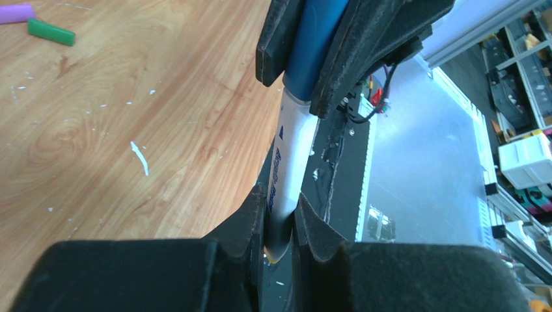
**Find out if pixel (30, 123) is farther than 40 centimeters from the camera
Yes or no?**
no

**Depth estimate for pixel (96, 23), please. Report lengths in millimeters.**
268 millimeters

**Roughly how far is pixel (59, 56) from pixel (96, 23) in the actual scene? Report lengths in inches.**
2.1 inches

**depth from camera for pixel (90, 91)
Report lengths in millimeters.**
243 millimeters

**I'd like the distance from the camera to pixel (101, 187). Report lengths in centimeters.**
22.3 centimeters

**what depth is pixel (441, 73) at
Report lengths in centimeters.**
78.2 centimeters

